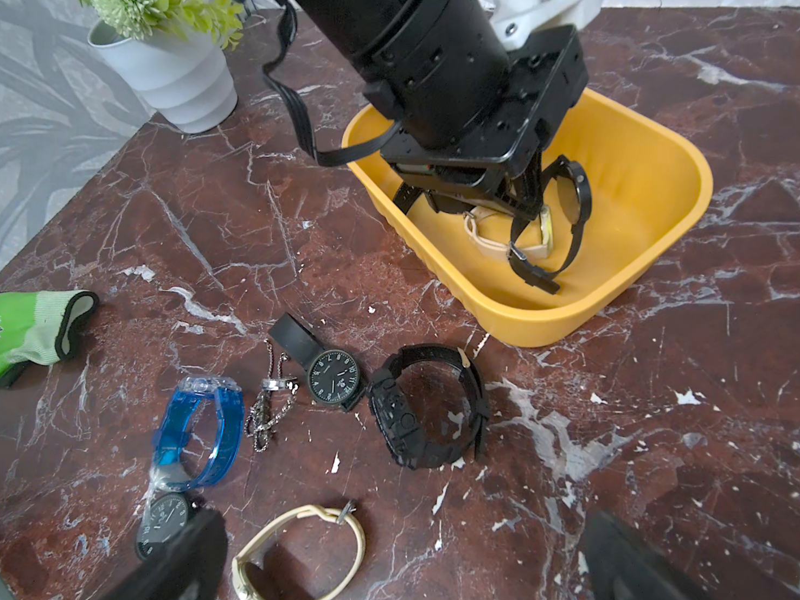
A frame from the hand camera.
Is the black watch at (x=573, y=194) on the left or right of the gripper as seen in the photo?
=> right
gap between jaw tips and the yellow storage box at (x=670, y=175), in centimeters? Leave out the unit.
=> 25.9
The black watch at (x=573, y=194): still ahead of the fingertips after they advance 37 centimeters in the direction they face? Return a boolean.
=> false
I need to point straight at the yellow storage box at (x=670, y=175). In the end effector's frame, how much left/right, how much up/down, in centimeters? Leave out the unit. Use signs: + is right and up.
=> 17.0, 5.9
